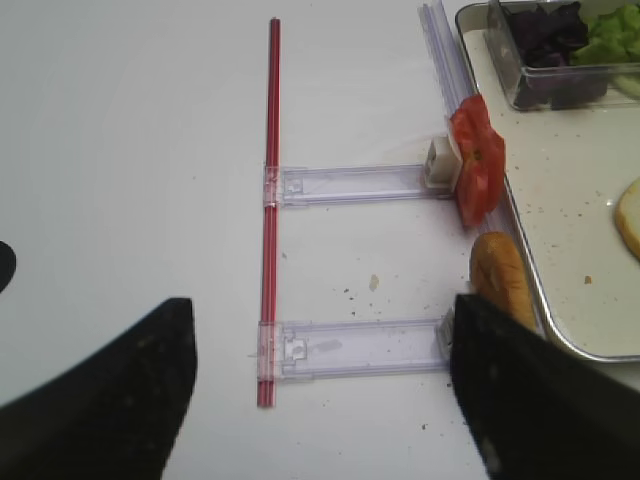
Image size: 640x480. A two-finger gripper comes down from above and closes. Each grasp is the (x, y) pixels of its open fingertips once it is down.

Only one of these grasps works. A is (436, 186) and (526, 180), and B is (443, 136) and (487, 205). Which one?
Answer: A

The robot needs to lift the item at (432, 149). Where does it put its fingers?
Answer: [[415, 170], [510, 155]]

